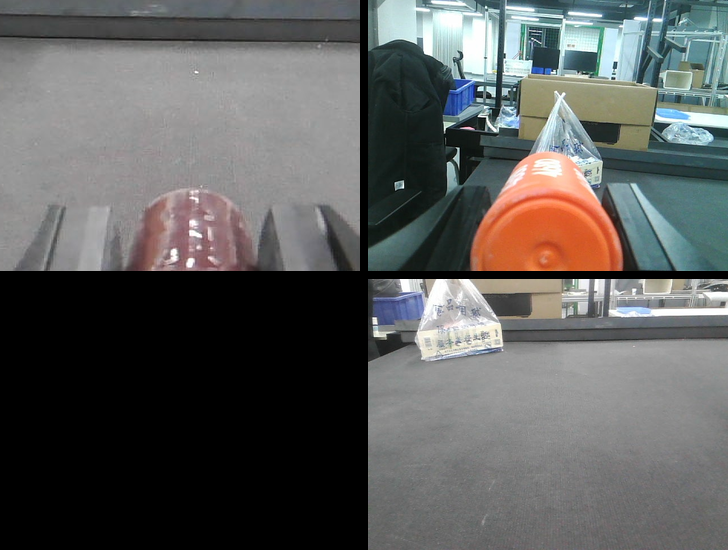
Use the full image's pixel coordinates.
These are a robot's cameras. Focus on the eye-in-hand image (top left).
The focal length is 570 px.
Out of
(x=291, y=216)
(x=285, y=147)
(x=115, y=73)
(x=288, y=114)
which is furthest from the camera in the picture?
(x=115, y=73)

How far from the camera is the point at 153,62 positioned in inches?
32.51

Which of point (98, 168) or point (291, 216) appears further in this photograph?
point (98, 168)

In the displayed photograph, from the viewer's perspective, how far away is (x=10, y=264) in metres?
0.502

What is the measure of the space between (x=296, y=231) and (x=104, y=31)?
815 mm

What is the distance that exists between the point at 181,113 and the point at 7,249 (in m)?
0.274

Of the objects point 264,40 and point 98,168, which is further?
point 264,40

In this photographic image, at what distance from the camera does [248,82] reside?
0.773 meters

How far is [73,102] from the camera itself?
731 millimetres

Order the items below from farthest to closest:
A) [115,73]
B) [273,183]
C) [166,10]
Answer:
[166,10] → [115,73] → [273,183]

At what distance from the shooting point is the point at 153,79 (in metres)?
0.782

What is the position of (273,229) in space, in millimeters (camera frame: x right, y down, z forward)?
(17, 17, 104)

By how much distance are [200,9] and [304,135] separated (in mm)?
292

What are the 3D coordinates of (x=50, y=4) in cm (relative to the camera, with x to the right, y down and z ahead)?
(-19.7, -20.0, 86.5)

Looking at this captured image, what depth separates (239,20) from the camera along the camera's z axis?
86.1cm

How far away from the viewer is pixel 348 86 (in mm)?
760

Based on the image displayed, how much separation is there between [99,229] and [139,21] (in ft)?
2.612

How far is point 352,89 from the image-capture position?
2.463ft

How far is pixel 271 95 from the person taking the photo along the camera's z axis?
74.2 cm

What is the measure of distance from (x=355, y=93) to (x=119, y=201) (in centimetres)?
35.6

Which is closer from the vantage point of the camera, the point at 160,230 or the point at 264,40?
the point at 160,230

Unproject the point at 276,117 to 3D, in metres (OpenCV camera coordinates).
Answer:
(0.118, -0.023, 0.699)

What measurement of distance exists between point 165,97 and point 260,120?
0.131 metres
